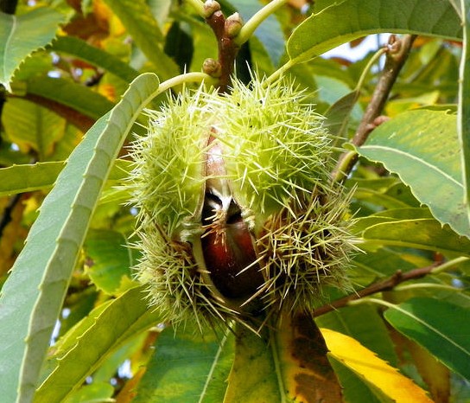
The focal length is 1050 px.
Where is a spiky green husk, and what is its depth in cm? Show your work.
Position in the image: (258, 188)
Endpoints: (234, 79), (243, 320)
Size in pixels = sqrt((243 - 234)**2 + (320 - 79)**2) = 241 px
Actual size ~ 7.6 cm
Depth = focal length * actual size / size in pixels = 1050 * 7.6 / 241 = 33.1 cm
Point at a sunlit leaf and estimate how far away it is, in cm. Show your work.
Position in the image: (424, 161)
Endpoints: (394, 118), (469, 236)
Size in pixels = sqrt((469 - 394)**2 + (236 - 118)**2) = 140 px
Actual size ~ 4.7 cm
Depth = focal length * actual size / size in pixels = 1050 * 4.7 / 140 = 35.2 cm
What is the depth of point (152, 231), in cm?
33.5
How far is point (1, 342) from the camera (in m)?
0.278
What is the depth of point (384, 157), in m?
0.363
